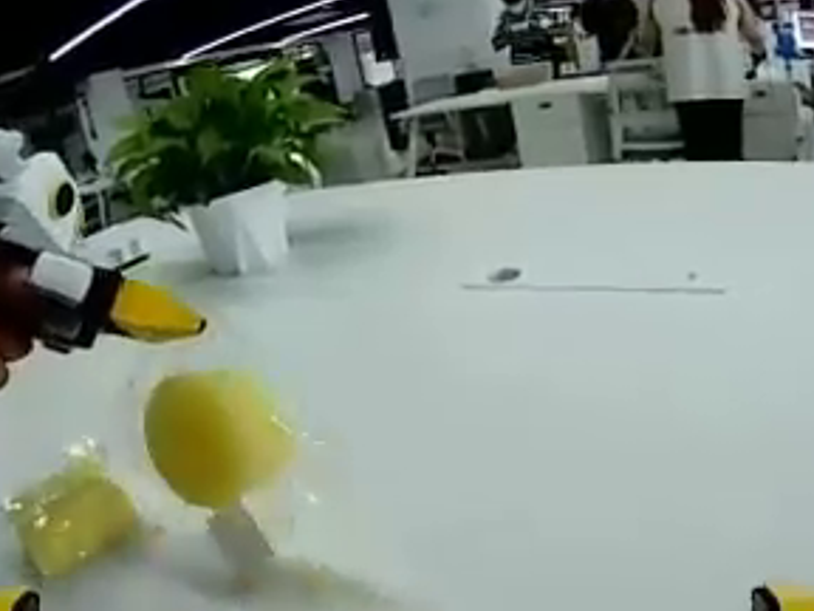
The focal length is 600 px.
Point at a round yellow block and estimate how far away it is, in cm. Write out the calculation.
Pixel: (216, 437)
Edges: (175, 373), (251, 493)
Size in pixels = sqrt((251 - 175)^2 + (493 - 373)^2) = 142 px
True size: about 7.3 cm
Distance from the camera = focal length * true size / size in pixels = 600 * 7.3 / 142 = 30.8 cm
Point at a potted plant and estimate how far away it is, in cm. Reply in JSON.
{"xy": [213, 156], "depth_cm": 79.2}
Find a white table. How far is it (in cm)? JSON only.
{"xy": [676, 490], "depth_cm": 31.1}
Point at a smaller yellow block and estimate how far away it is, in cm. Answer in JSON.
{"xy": [72, 513], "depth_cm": 35.6}
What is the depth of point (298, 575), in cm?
32.1
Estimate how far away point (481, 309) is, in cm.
59.7
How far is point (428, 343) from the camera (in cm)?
55.7
